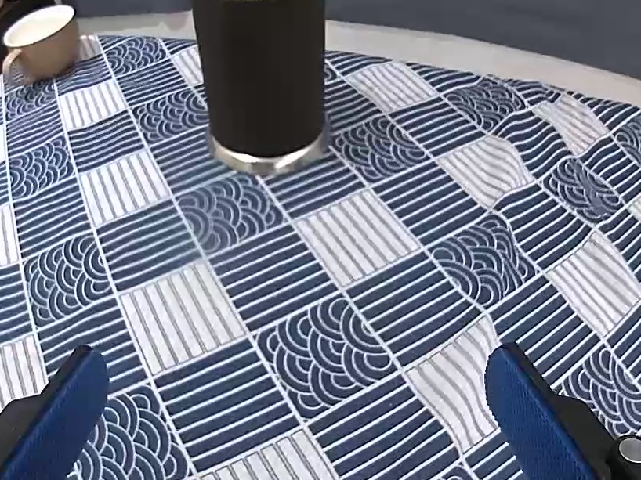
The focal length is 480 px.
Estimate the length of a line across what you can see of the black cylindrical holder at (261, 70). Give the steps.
Actual span ≈ 9.9 cm
Edge pixels: (203, 79), (322, 65)
Apparent span = sqrt((322 - 203)^2 + (79 - 65)^2) = 120 px
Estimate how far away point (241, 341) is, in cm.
32.7
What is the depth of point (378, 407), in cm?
29.1
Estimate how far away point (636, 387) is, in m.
0.277
